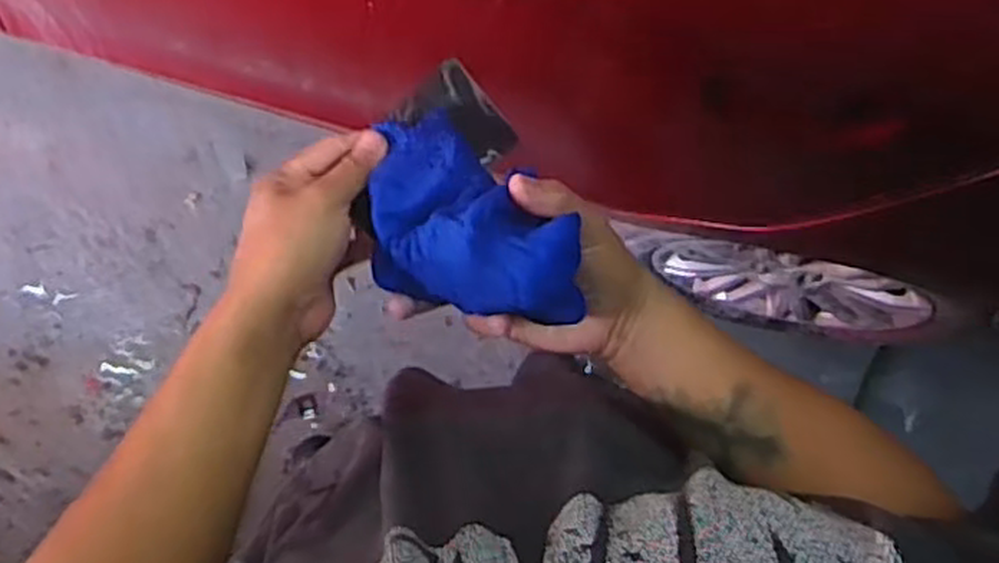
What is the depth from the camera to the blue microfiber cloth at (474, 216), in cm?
51.4
